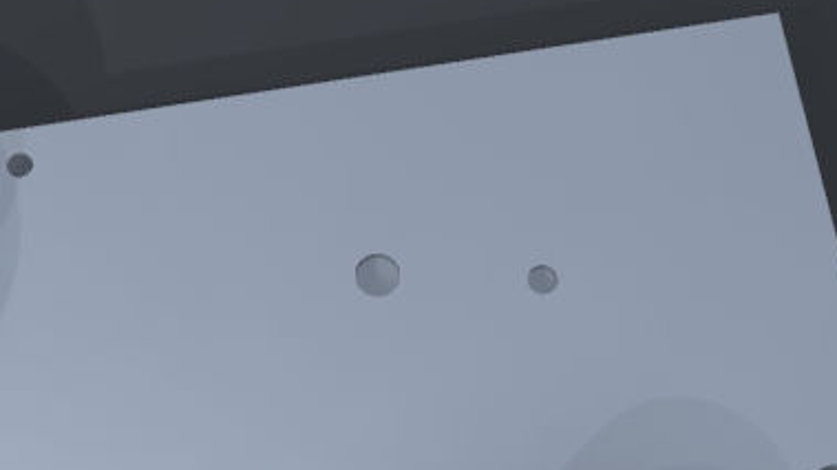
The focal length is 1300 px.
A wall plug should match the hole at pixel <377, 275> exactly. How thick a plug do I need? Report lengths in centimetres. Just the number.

1.0

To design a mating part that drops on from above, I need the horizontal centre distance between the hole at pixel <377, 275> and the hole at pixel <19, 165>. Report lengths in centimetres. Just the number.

8.6

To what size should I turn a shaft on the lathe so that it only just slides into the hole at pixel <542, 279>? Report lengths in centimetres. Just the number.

0.7

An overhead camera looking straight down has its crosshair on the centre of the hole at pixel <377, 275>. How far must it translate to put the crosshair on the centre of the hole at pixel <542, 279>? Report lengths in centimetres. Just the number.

3.7

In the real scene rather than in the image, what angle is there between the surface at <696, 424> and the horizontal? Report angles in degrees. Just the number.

0

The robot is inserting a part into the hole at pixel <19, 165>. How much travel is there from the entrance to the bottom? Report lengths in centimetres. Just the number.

1.1

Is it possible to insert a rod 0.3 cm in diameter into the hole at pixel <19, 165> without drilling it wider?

yes

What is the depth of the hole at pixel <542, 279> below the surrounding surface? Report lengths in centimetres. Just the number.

0.3

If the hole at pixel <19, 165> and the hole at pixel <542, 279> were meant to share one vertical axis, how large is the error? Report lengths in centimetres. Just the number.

12.2

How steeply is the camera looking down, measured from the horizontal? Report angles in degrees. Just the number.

73

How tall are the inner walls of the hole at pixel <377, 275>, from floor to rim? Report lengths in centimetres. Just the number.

0.4

